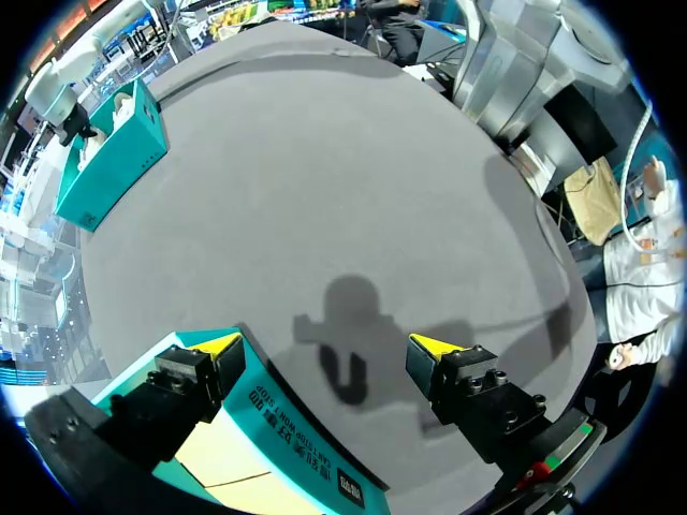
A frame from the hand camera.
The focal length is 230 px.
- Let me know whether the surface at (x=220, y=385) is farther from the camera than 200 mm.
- No
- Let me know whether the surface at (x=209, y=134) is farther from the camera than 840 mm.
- No
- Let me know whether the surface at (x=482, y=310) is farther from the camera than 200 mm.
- Yes
